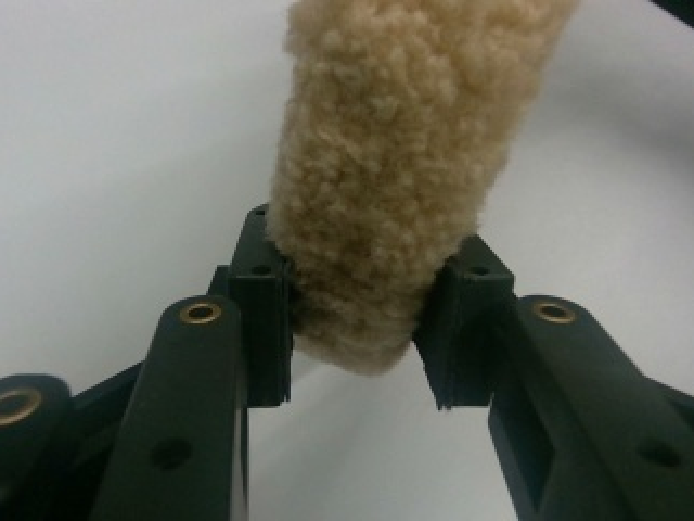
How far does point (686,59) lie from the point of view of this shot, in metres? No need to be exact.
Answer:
Approximately 0.43m.
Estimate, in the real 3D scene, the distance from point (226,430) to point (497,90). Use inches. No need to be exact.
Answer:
Straight line: 3in.
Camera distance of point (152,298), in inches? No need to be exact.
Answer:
Looks like 6in.
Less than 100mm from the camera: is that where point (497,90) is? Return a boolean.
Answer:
True
